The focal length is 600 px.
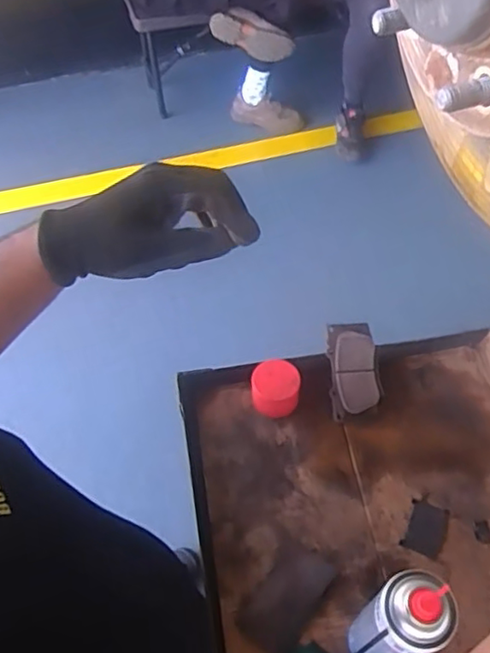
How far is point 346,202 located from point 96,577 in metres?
1.766

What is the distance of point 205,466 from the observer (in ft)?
2.536

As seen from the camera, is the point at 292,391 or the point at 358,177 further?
the point at 358,177

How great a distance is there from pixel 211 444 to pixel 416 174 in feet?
5.628

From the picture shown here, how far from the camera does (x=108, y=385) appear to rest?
1.865 m

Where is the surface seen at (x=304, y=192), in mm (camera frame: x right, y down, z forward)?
(228, -506, 2294)

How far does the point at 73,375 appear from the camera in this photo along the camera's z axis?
1.871 metres

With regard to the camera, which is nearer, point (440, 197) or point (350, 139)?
point (440, 197)

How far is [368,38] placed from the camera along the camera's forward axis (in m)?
2.294

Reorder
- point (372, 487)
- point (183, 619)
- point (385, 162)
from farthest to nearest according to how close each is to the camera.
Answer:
point (385, 162) > point (372, 487) > point (183, 619)

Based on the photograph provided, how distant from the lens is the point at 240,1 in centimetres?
211.1

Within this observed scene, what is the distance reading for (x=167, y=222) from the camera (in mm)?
446

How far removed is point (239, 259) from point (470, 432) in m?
1.401

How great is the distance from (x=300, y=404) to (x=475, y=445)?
9.35 inches

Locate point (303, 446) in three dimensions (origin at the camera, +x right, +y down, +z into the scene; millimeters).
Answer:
(78, 160, 798)

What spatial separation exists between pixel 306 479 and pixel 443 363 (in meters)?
0.276

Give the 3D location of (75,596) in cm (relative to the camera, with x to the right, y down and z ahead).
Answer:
(-19.7, 31.5, 70.7)

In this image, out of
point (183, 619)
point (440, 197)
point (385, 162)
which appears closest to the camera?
point (183, 619)

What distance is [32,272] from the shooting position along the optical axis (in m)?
0.481

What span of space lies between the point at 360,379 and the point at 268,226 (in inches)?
56.58

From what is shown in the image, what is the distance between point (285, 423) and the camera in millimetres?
816

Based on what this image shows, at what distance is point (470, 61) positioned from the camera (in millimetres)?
278

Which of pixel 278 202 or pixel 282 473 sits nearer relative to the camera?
pixel 282 473
